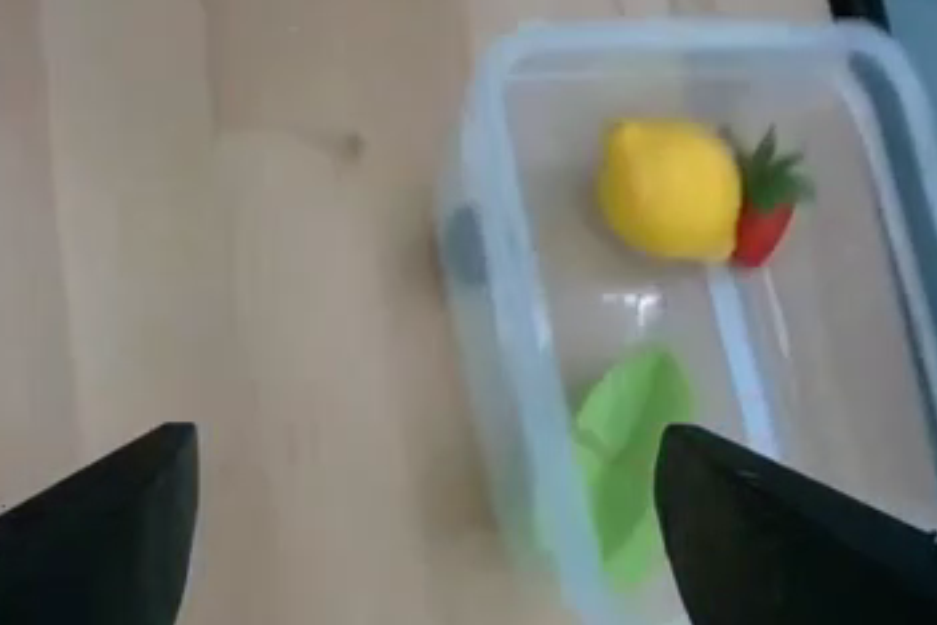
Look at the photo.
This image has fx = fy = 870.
### What would you say the width of the yellow lemon-like fruit at (671,188) is?
4.9 cm

### So how far away from us is the yellow lemon-like fruit at (671,188) in this picture?
27.1 cm

